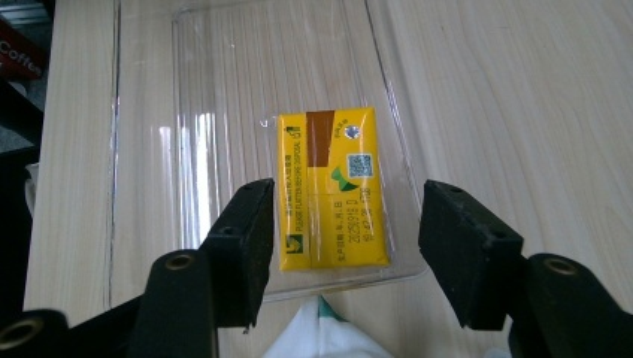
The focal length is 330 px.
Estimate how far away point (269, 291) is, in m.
0.22
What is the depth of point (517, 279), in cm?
6.6
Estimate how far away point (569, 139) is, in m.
0.24
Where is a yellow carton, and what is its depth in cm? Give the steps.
Pixel: (330, 197)
Endpoints: (325, 113), (334, 266)
Apparent span = √((334 − 325)² + (266 − 113)²) = 153 px
Real span ≈ 6.0 cm
Distance from the camera = focal length × real span / apparent span = 330 × 6.0 / 153 = 12.9 cm
